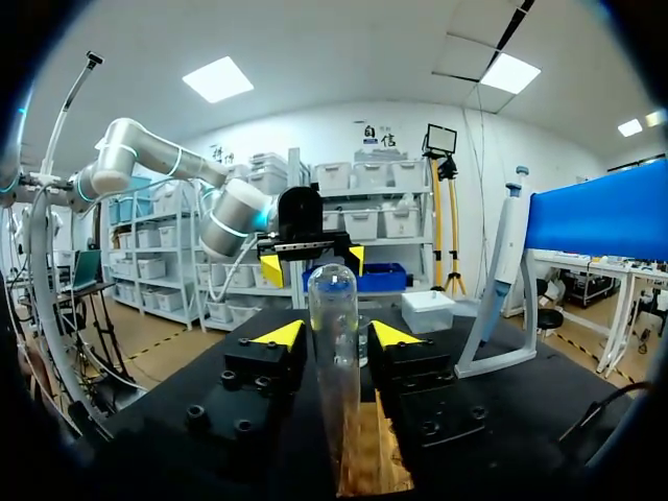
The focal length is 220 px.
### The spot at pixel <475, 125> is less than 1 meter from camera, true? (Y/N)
N

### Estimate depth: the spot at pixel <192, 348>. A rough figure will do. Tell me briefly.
Looks like 1.6 meters.

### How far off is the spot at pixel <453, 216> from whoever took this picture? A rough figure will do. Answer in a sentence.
I'd say 1.8 meters.

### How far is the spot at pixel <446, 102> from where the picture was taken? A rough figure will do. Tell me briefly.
Roughly 2.1 meters from the viewpoint.

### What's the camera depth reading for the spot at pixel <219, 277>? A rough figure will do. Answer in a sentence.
The camera is 2.0 meters from the spot at pixel <219, 277>.

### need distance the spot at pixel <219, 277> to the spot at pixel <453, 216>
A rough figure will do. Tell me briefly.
Approximately 2.3 meters.

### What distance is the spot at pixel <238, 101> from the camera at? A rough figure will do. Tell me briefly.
2.0 meters or so.

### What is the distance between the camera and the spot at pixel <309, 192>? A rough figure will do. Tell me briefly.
Around 0.3 meters.

